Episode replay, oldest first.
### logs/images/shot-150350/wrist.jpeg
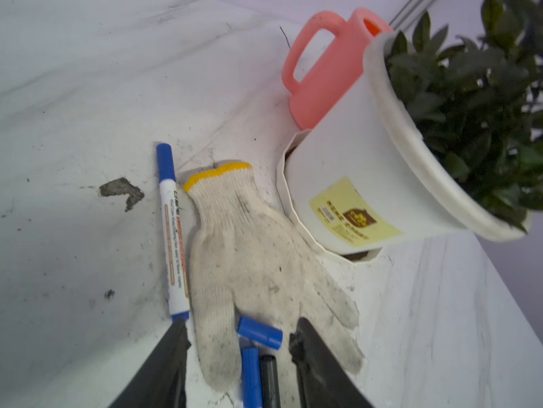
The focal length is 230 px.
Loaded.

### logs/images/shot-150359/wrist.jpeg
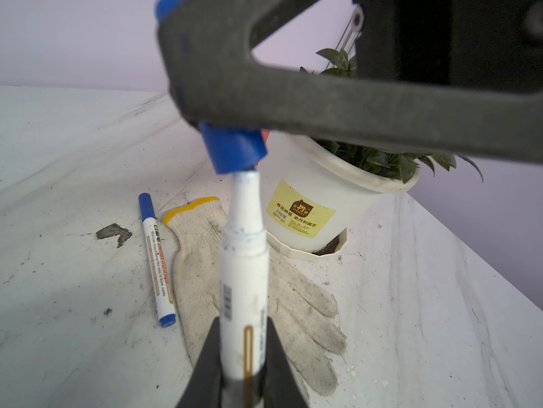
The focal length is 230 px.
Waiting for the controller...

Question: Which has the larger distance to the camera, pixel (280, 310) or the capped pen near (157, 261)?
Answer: Pixel (280, 310)

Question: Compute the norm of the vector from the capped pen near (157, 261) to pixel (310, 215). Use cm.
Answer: 15.9 centimeters

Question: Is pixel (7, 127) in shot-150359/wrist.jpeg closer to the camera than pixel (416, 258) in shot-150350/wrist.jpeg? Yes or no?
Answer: Yes

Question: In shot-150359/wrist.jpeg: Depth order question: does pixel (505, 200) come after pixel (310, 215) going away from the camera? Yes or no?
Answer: Yes

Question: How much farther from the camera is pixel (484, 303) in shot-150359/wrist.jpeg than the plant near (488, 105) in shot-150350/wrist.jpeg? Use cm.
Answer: 26.0 centimeters

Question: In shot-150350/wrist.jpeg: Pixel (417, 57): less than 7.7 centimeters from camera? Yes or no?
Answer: No

